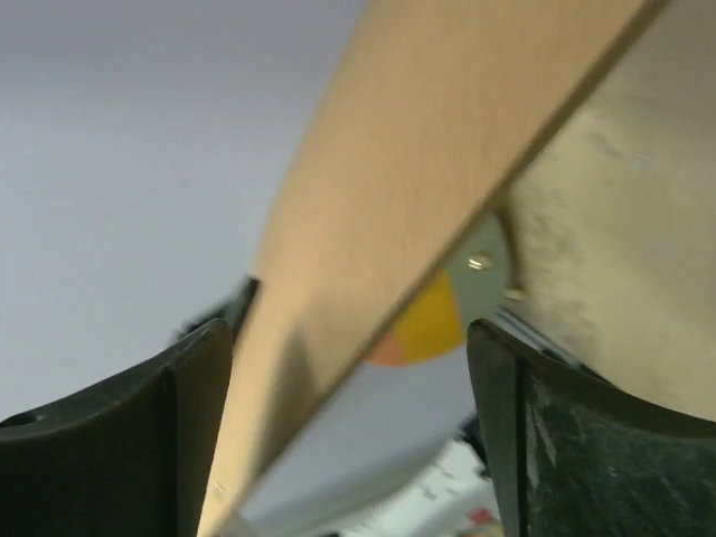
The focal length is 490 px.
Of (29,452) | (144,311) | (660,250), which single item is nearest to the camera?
(29,452)

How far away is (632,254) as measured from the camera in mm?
404

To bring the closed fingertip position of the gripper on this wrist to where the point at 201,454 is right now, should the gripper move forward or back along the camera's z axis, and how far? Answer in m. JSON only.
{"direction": "back", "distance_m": 0.029}

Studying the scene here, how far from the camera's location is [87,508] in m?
0.07

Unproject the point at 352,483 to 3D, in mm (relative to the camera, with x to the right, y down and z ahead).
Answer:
(-9, 385, 860)

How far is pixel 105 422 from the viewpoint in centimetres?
7.5

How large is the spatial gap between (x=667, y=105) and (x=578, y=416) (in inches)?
12.63

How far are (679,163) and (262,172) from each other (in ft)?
1.56

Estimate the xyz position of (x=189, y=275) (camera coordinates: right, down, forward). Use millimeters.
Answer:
(-234, 10, 671)

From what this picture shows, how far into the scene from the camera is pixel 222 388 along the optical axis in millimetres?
138

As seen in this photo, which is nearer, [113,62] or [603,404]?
[603,404]

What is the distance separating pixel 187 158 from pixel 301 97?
167mm

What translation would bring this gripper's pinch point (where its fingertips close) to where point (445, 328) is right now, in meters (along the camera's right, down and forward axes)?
(0.110, 0.056, 0.447)

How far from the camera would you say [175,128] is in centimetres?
60.9

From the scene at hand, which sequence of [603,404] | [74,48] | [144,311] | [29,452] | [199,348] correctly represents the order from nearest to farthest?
1. [29,452]
2. [603,404]
3. [199,348]
4. [74,48]
5. [144,311]

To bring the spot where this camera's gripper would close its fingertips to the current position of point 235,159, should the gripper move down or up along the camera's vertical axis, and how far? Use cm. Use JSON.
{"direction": "up", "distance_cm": 16.1}

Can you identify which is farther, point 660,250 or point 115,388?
point 660,250

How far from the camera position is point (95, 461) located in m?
0.07

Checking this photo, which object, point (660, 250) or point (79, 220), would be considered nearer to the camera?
point (660, 250)

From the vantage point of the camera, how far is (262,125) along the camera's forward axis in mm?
633

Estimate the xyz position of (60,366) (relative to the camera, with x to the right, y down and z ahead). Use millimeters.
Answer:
(-413, 136, 664)

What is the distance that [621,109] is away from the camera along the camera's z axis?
0.36 m

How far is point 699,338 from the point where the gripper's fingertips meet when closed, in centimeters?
34.2

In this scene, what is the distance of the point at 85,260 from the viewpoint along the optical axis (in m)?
0.63

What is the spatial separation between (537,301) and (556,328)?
0.133 feet

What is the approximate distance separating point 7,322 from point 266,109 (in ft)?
1.45

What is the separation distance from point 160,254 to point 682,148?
588mm
